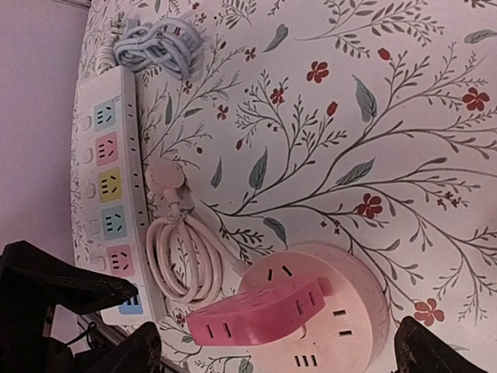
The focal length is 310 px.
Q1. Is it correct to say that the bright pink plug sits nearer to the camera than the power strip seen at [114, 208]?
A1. yes

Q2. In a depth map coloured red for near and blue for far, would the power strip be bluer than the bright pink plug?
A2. yes

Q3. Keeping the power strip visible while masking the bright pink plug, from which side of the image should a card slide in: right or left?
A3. right

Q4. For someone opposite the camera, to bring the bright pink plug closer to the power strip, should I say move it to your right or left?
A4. right

